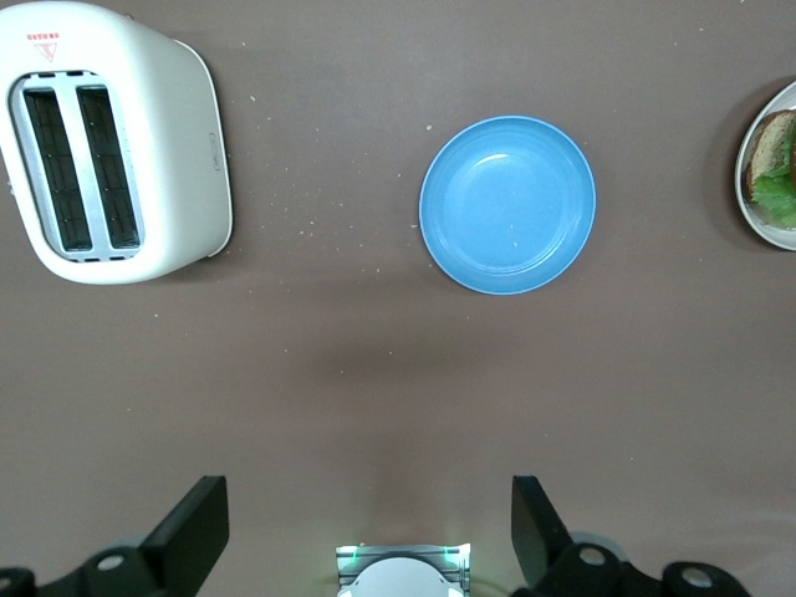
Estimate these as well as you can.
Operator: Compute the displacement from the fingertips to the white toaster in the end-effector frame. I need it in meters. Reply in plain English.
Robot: 0.246 meters to the left, 0.181 meters up and 0.274 meters forward to reach the white toaster.
